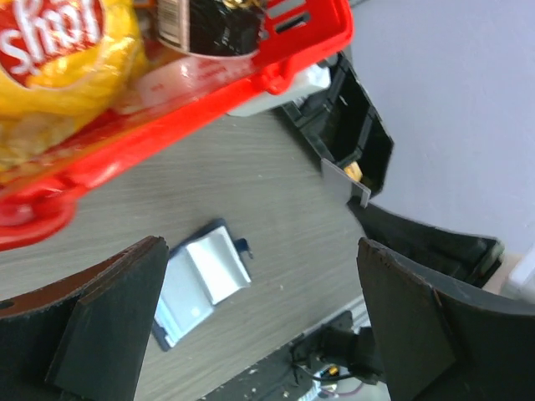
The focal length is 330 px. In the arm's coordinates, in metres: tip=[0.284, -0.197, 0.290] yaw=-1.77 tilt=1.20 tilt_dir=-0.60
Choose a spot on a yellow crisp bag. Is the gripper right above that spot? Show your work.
Yellow crisp bag: at (71, 53)
Where the gripper would land: (75, 248)
Gap right in the image: about -0.049 m
Gap up in the image: about 0.139 m
Image right, in the arm's axes = (cos(yaw), sin(yaw)) = (cos(-1.77), sin(-1.77)) = (-0.198, -0.980)
Image up, in the arm's axes = (-sin(yaw), cos(yaw)) = (0.980, -0.198)
Move = gap right * image right + gap up * image up = -0.049 * (-0.198, -0.980) + 0.139 * (0.980, -0.198) = (0.146, 0.020) m
Goal = tip + move = (0.284, -0.197) + (0.146, 0.020) = (0.430, -0.177) m
Length of the move = sqrt(0.146^2 + 0.020^2) = 0.147 m
Lined up (within 0.02 m)? 0.147 >= 0.02, so no
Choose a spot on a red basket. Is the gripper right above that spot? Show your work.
Red basket: at (38, 200)
Where the gripper would land: (75, 248)
Gap right in the image: about -0.079 m
Gap up in the image: about 0.016 m
Image right, in the arm's axes = (cos(yaw), sin(yaw)) = (cos(-1.77), sin(-1.77)) = (-0.198, -0.980)
Image up, in the arm's axes = (-sin(yaw), cos(yaw)) = (0.980, -0.198)
Move = gap right * image right + gap up * image up = -0.079 * (-0.198, -0.980) + 0.016 * (0.980, -0.198) = (0.031, 0.074) m
Goal = tip + move = (0.284, -0.197) + (0.031, 0.074) = (0.315, -0.123) m
Length of the move = sqrt(0.031^2 + 0.074^2) = 0.080 m
Lined up (within 0.02 m)? 0.080 >= 0.02, so no
